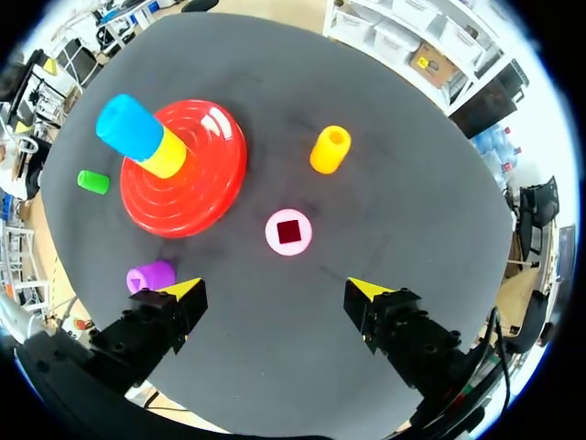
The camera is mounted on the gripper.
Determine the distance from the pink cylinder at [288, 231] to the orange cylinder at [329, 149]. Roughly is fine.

8 cm.

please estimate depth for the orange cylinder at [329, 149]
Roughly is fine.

16 cm.

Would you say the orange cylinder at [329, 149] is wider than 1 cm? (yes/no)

Yes.

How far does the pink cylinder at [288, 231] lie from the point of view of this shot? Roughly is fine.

15 cm.

